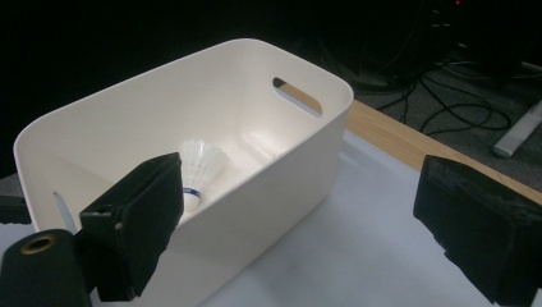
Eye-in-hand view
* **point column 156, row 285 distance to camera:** 19 cm
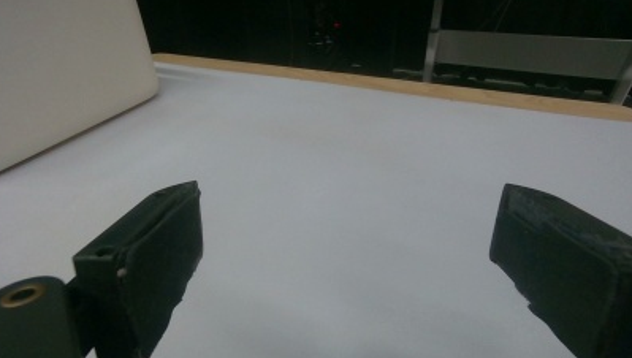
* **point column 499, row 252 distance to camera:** 9 cm
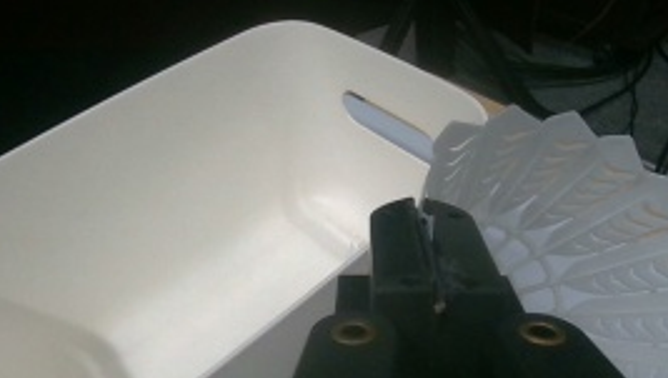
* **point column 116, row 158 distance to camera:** 33 cm
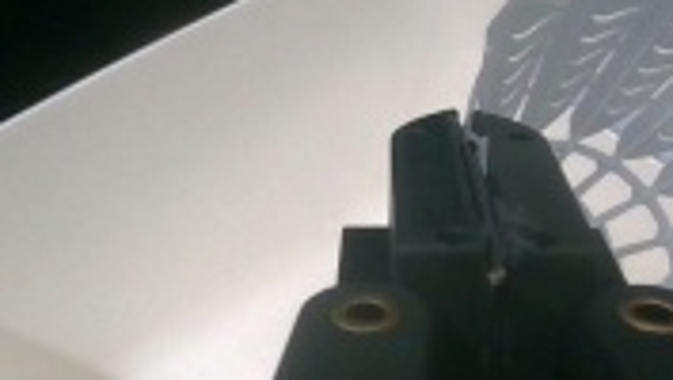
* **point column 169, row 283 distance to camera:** 36 cm
